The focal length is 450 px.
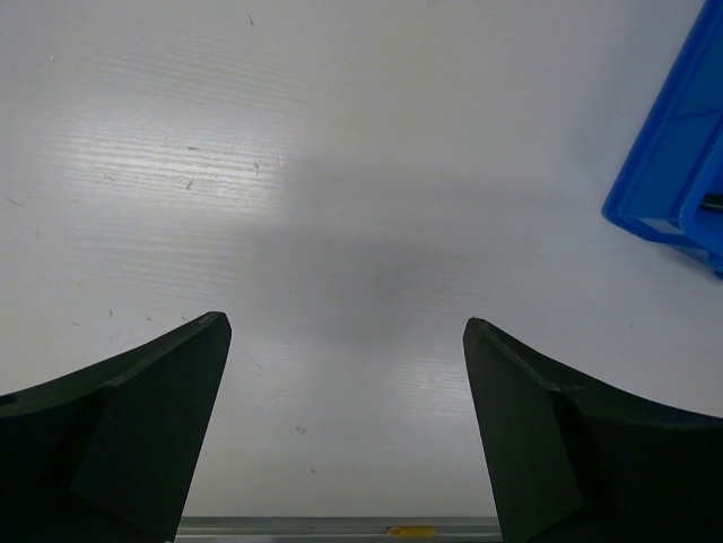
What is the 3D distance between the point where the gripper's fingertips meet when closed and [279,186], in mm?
204

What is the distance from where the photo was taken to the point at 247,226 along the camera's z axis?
1.080ft

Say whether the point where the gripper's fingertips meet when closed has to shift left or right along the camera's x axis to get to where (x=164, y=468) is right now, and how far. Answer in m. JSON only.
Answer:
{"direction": "left", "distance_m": 0.039}

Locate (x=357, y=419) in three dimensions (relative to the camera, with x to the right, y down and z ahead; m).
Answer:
(-0.003, 0.120, 0.372)

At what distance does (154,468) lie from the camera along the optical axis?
9.5cm

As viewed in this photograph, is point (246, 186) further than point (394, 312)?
No

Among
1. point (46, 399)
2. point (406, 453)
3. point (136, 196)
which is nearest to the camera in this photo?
point (46, 399)

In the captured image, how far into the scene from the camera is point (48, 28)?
28.7cm

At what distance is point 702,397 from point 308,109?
1.478 ft

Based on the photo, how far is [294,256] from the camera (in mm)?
339

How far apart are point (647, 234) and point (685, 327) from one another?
0.111 m

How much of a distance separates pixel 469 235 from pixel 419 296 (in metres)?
0.063

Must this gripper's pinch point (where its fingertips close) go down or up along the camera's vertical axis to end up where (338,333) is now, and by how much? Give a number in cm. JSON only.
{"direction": "down", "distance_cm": 2.9}

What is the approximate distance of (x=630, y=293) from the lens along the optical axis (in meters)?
0.390

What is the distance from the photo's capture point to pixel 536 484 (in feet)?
0.311

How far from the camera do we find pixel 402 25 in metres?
0.319

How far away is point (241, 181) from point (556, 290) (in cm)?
27.2

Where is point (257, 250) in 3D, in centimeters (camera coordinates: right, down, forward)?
(-7.8, -1.9, 33.3)

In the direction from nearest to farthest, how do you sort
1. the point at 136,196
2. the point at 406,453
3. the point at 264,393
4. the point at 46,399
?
1. the point at 46,399
2. the point at 136,196
3. the point at 264,393
4. the point at 406,453

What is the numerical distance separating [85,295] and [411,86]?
285 mm

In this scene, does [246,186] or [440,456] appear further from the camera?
[440,456]

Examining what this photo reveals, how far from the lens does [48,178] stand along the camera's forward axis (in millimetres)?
303

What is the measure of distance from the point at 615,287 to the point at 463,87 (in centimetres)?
21.7

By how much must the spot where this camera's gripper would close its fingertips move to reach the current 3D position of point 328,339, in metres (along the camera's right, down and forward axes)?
(-0.021, 0.035, 0.206)

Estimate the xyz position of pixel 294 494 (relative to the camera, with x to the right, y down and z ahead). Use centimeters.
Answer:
(-5.8, 18.7, 37.7)

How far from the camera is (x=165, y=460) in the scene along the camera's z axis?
101 mm
